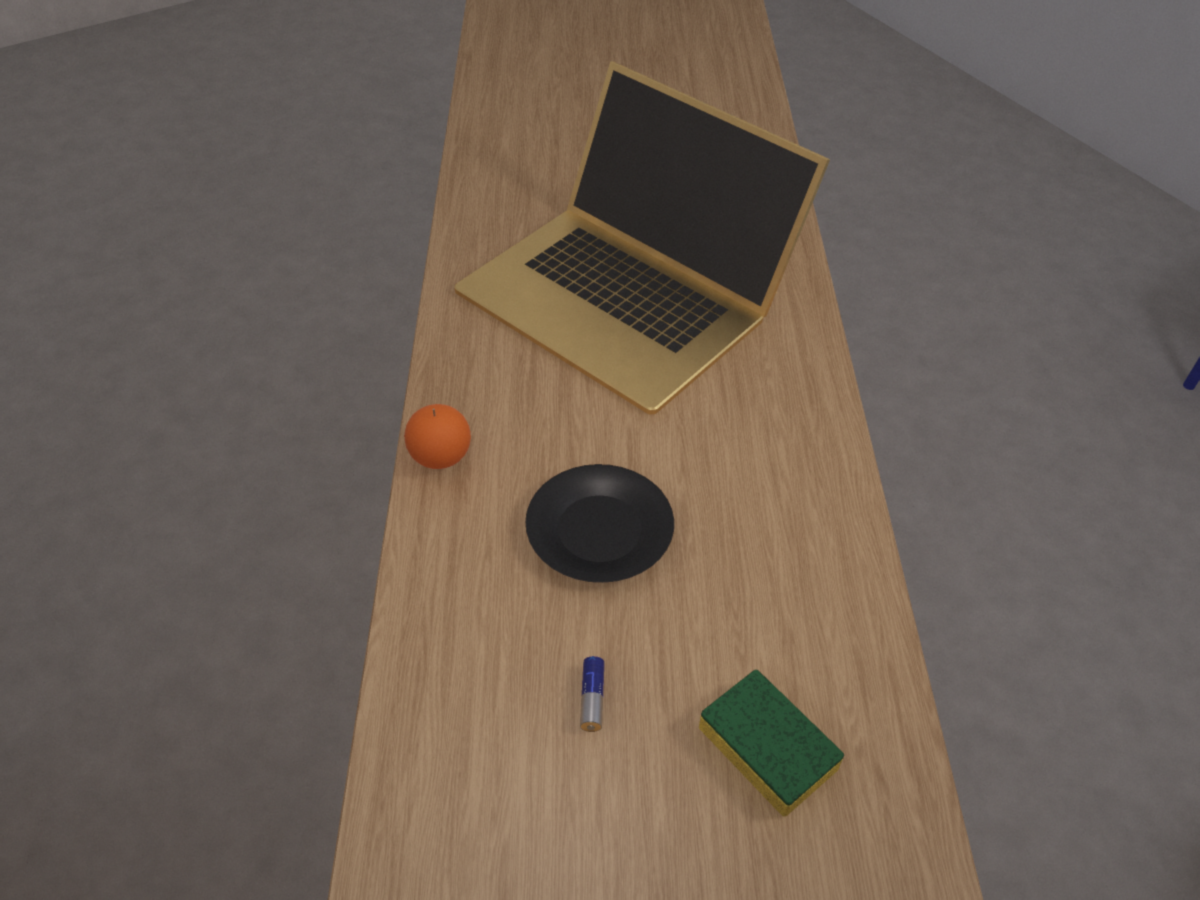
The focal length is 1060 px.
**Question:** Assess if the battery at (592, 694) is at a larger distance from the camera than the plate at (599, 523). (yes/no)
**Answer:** No

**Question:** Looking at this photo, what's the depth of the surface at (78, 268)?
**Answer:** Approximately 285 cm.

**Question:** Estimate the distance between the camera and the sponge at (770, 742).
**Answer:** About 96 cm.

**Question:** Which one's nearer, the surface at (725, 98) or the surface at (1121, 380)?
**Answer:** The nearer one is the surface at (725, 98).

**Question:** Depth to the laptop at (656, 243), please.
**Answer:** That's 145 cm.

